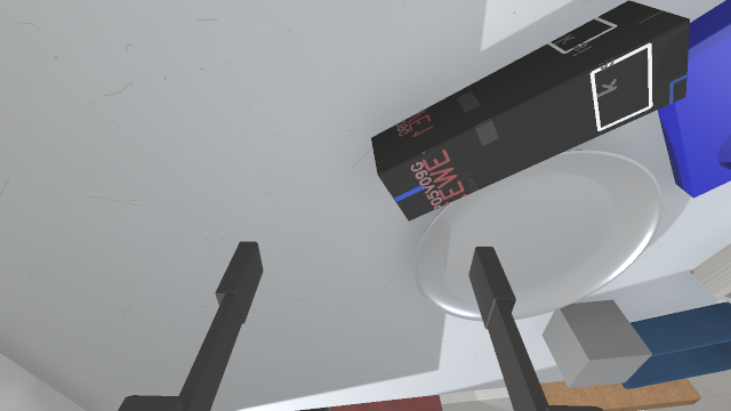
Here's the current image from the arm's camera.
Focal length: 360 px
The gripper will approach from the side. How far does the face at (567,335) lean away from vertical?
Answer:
Around 1°
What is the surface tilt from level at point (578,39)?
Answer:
Around 90°
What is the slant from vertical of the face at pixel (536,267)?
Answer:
Around 90°
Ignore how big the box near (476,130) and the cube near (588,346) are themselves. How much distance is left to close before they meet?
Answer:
Around 217 mm
